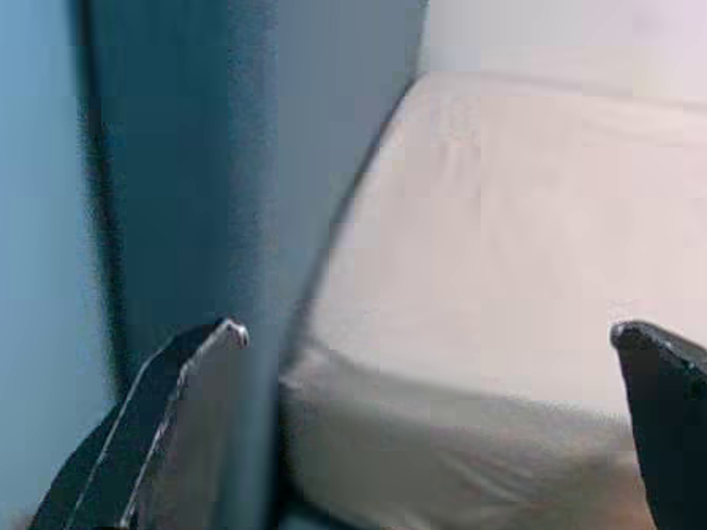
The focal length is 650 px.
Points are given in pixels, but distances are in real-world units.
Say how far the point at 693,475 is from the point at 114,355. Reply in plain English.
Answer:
The segment joining the point at 693,475 and the point at 114,355 has a length of 36.9 cm.
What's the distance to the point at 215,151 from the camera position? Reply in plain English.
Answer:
The depth of the point at 215,151 is 31.0 cm.
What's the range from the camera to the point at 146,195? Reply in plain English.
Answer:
The point at 146,195 has a depth from the camera of 33.2 cm.
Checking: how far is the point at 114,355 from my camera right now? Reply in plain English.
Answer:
Along the camera's viewing axis, the point at 114,355 is 39.6 cm out.
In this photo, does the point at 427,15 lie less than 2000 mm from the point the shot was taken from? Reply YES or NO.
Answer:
YES
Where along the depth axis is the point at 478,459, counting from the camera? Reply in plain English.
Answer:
The estimated depth of the point at 478,459 from the camera is 43.7 cm.
